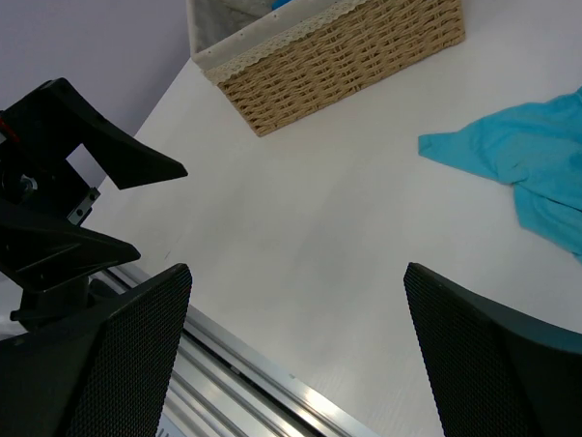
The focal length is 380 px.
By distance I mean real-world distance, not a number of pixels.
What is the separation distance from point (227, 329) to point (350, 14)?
44.0 centimetres

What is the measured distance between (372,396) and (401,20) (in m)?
0.469

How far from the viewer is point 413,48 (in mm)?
541

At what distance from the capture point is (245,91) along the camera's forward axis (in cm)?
55.2

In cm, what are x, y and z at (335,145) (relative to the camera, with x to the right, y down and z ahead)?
(6.6, -10.8, 56.2)

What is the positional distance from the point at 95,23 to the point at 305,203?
54.5cm

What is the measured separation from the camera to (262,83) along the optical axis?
1.790 feet

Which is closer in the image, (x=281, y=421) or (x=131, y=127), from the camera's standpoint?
(x=281, y=421)

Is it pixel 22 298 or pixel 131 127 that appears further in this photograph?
pixel 131 127

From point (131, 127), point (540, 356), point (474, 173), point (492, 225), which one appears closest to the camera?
point (540, 356)

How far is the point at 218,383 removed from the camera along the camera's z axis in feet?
1.570

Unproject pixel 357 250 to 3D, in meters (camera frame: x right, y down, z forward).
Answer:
(0.084, 0.041, 0.475)

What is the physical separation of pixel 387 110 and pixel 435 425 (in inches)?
15.98

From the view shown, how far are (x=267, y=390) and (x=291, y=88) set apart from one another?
41.4 cm

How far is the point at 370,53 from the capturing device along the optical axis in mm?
535

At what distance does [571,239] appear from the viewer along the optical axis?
36.7 cm

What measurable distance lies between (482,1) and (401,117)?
0.741 feet

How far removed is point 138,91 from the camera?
81.7cm

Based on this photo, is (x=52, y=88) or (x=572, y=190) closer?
(x=52, y=88)

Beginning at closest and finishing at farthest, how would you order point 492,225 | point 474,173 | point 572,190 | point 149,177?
1. point 149,177
2. point 572,190
3. point 492,225
4. point 474,173

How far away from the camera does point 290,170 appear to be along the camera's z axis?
579 mm

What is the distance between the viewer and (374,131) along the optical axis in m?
0.542

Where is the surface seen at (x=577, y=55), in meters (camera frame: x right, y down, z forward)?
(0.356, -0.202, 0.459)
